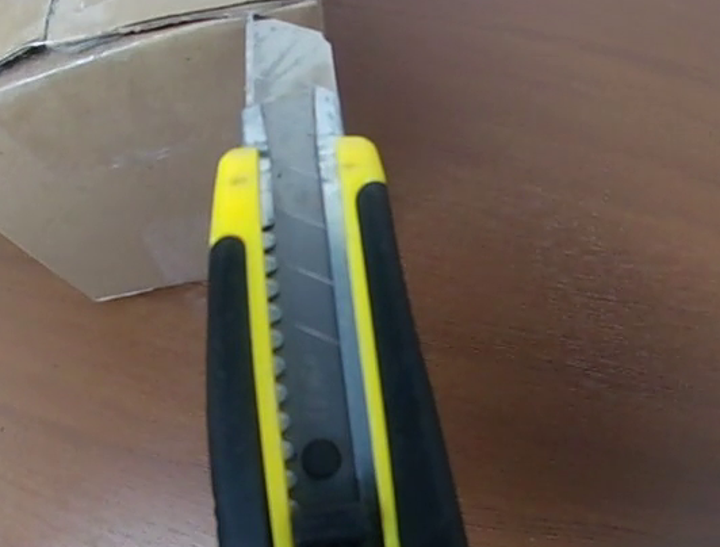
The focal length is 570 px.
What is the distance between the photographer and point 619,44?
30.8cm

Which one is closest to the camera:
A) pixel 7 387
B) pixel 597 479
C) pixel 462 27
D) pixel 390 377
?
pixel 390 377

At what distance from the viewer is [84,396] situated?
0.828 ft

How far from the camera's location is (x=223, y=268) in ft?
0.277

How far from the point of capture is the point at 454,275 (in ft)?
0.862

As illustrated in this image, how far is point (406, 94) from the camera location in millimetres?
298

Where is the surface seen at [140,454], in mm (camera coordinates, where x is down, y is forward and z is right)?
(83, 242, -103)

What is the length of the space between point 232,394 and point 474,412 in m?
0.184

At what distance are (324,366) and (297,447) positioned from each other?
1.2cm

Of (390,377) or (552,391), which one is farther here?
(552,391)

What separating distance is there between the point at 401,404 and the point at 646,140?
0.906ft

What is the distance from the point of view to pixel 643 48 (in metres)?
0.306

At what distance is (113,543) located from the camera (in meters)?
0.228

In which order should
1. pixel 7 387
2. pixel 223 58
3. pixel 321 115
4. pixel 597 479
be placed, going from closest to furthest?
pixel 321 115 < pixel 223 58 < pixel 597 479 < pixel 7 387

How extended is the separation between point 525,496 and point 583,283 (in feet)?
0.338

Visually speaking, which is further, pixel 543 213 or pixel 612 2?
pixel 612 2

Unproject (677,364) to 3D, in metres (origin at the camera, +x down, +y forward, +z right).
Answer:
(0.043, 0.241, 0.154)

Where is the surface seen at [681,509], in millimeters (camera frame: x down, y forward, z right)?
(110, 218, 152)

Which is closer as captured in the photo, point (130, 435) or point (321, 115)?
point (321, 115)

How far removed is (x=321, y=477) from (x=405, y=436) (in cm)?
1.2

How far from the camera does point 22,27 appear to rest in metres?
0.115

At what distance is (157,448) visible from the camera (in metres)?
0.242

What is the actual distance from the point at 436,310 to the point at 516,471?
0.081m
